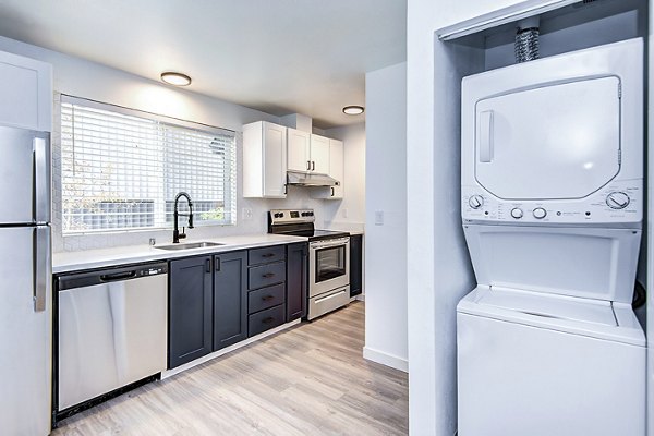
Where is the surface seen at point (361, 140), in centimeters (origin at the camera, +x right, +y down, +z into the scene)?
(45, -103, 451)

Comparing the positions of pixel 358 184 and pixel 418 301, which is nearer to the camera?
pixel 418 301

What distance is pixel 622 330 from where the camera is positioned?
41.9 inches

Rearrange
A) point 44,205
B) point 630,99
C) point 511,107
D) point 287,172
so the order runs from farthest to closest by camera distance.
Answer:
point 287,172
point 44,205
point 511,107
point 630,99

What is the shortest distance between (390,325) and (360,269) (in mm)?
1740

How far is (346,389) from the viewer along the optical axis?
231cm

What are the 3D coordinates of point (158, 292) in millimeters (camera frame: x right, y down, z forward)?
(-1170, 519, 2367)

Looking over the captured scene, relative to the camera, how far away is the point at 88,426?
1913 millimetres

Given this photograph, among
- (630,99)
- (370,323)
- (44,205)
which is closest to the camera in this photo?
(630,99)

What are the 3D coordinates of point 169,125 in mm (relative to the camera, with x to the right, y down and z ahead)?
(-1456, -852, 3150)

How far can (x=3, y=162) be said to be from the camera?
1613 millimetres

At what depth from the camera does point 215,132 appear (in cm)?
351

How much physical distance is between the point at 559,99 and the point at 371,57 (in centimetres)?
158

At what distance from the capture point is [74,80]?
2.51 meters

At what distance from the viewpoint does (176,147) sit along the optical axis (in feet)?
10.5

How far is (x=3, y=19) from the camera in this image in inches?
77.9

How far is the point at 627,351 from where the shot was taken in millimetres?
1055

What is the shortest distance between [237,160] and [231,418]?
2.51 m

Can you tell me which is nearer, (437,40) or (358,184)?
(437,40)

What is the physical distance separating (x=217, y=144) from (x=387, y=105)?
6.15ft

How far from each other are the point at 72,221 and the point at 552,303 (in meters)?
3.03

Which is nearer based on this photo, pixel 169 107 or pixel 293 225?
pixel 169 107

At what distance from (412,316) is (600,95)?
41.0 inches
